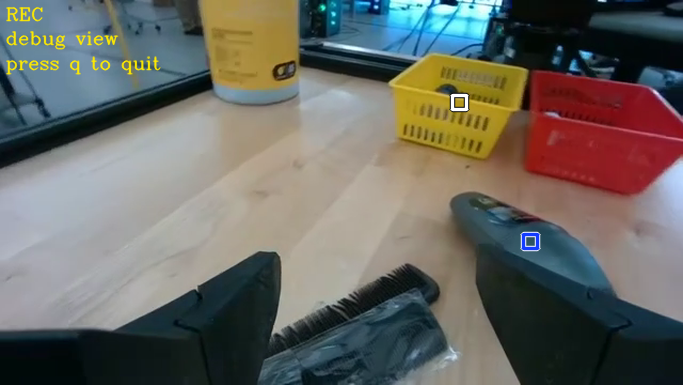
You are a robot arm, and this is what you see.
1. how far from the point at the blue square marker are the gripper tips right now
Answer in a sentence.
The gap from the gripper tips to the point at the blue square marker is around 109 millimeters.
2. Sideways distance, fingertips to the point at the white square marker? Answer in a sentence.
Taken left-right from the claw, the point at the white square marker is located 89 millimeters right.
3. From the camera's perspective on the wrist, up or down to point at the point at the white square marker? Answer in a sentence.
Seen from the hand camera, aiming at the point at the white square marker calls for a shift up.
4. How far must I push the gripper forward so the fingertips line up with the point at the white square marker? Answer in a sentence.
The forward offset of the point at the white square marker from the gripper's fingertips along the gripper's axis is 214 millimeters.
